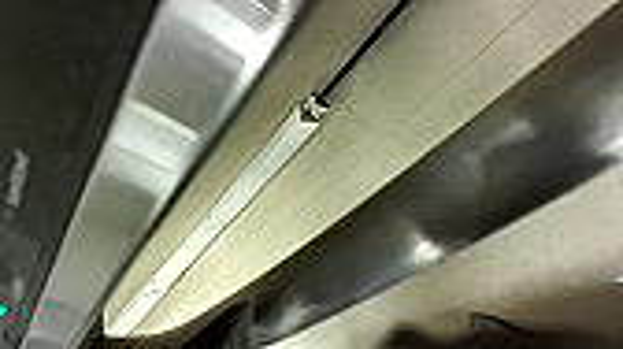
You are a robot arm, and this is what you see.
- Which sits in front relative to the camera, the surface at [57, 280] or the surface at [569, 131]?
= surface at [569, 131]
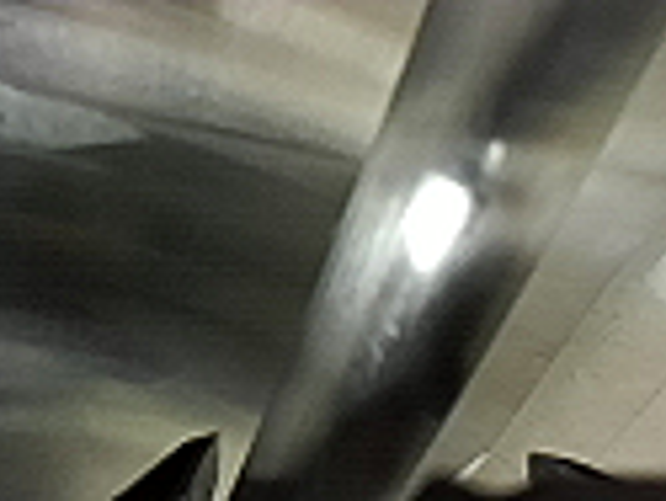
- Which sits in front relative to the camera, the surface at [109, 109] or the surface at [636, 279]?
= surface at [109, 109]
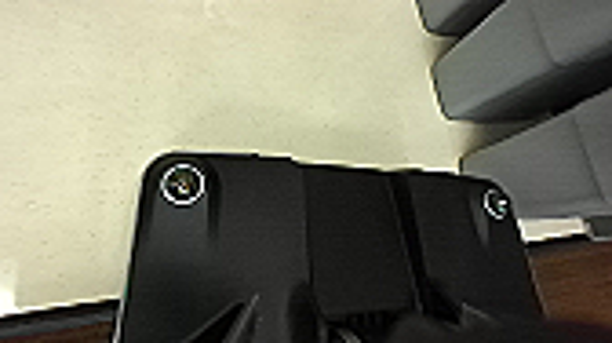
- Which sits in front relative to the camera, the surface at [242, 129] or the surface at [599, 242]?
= surface at [242, 129]
